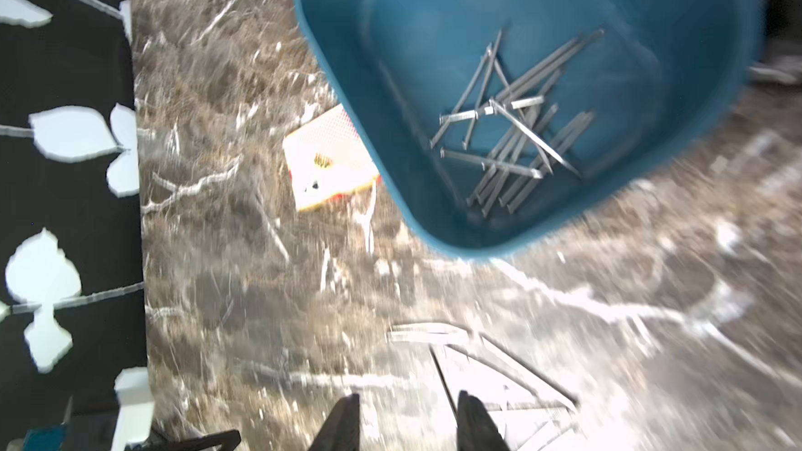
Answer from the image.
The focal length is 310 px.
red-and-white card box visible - Yes.
